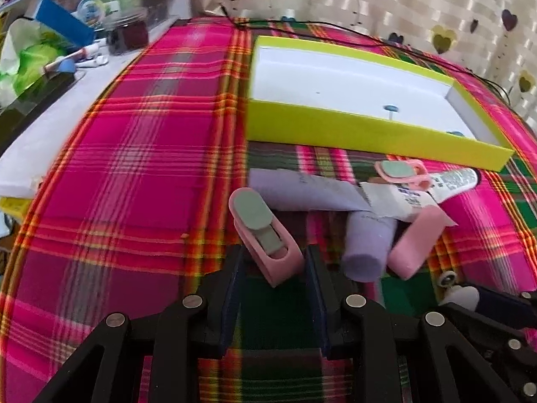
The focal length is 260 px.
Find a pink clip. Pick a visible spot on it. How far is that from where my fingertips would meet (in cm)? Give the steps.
Where the fingertips would meet: at (276, 251), depth ≈ 13.1 cm
Pink clip: at (282, 264), depth ≈ 11.6 cm
Ahead = object depth - fingertip depth = 11.6 - 13.1 = -1.5 cm
Right of the fingertips ≈ 0.3 cm
Down from the fingertips ≈ 0.2 cm
Distance = √(ahead² + right² + down²) = √((-1.5)² + 0.3² + 0.2²) = 1.5 cm
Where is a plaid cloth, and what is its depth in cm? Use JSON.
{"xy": [125, 226], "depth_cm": 13.5}
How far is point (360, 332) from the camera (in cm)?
6.7
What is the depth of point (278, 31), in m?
0.397
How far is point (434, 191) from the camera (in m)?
0.173
